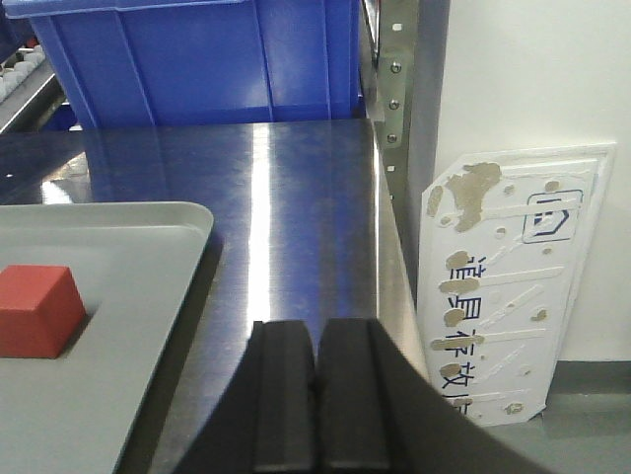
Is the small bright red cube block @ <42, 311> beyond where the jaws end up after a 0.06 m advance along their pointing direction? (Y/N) Y
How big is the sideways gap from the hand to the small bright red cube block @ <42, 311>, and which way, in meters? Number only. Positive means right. -0.133
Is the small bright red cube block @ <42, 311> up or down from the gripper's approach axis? down
